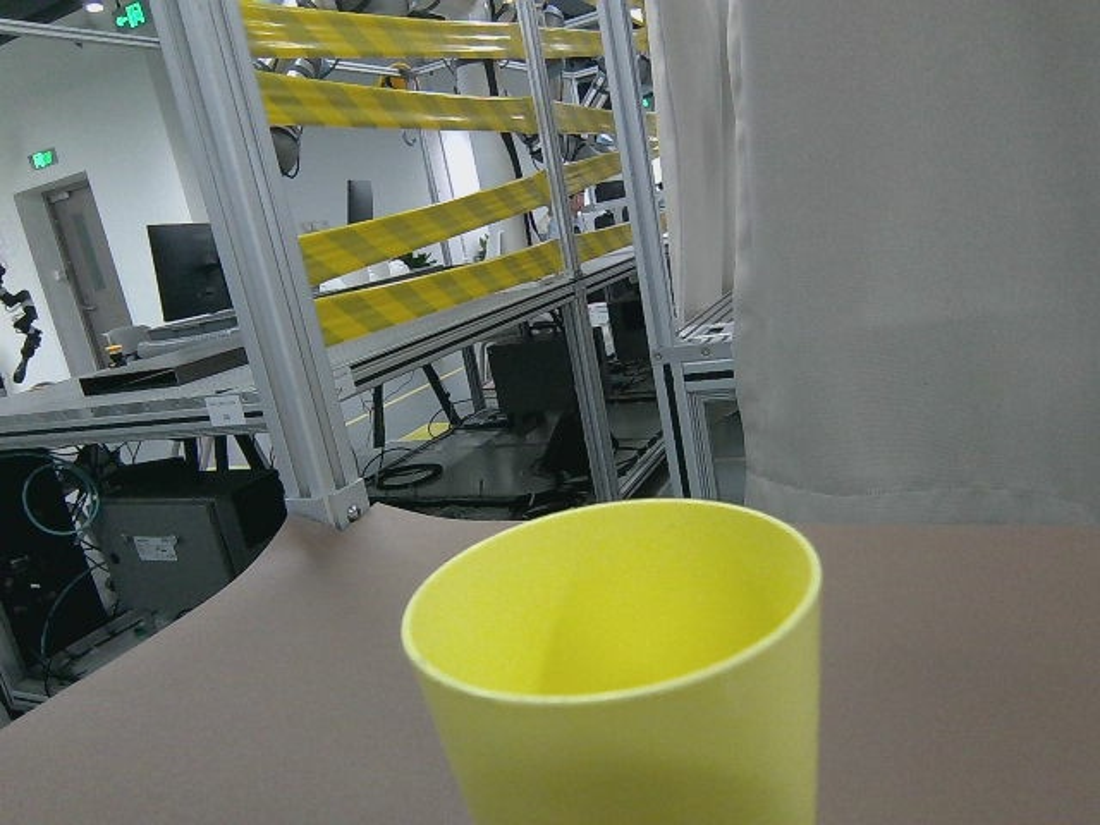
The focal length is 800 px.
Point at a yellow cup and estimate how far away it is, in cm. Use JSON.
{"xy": [612, 657], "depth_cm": 19.0}
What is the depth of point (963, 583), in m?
0.29
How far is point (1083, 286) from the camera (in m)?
0.79
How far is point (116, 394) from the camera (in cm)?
166.1
